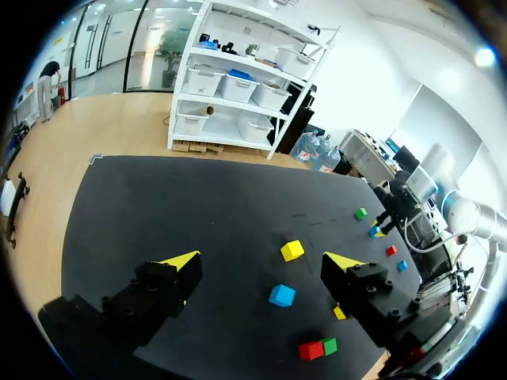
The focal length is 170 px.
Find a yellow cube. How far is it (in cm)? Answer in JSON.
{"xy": [293, 249], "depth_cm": 30.2}
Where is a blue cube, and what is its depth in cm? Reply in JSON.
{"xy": [282, 294], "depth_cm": 23.2}
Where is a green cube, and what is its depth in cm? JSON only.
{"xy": [361, 213], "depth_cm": 51.7}
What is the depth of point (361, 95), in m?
1.92
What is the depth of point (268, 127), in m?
1.62
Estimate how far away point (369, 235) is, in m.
0.49
